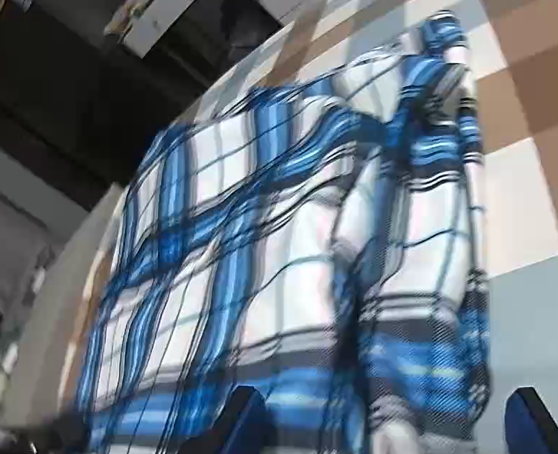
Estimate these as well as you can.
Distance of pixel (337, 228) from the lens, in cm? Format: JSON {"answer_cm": 15.8}
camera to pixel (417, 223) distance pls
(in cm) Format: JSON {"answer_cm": 15.5}
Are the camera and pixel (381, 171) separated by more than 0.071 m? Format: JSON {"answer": true}
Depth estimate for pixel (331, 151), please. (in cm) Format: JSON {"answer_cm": 18.9}
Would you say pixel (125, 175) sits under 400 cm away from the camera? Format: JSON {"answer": true}
